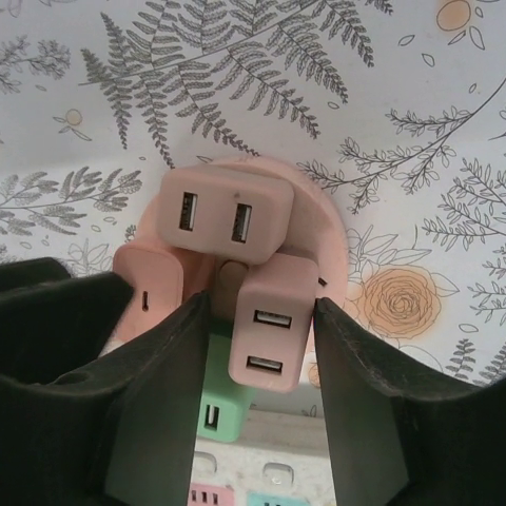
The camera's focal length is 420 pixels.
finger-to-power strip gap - 11.4cm
